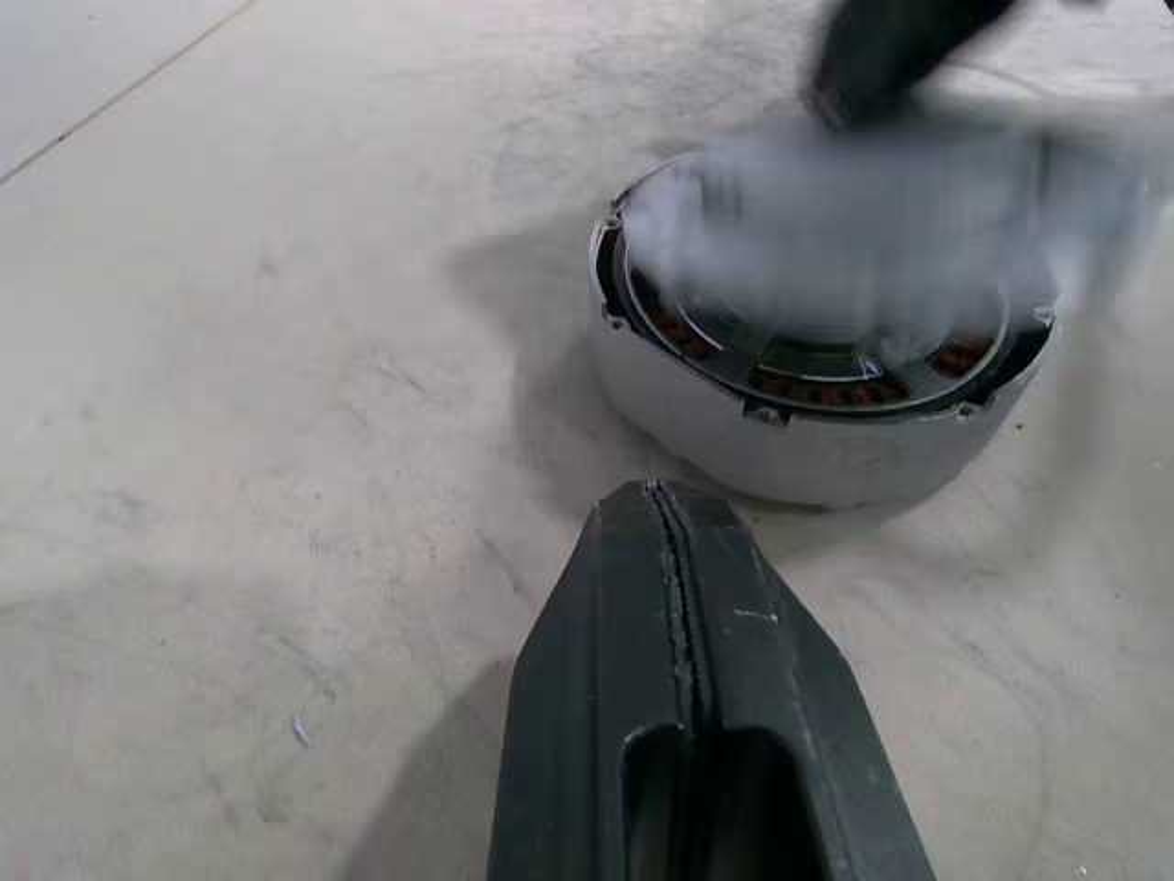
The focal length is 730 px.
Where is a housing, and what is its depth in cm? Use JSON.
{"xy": [808, 450], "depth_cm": 11.2}
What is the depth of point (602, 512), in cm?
8.8
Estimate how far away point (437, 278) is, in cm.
17.5
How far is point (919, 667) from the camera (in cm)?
11.1
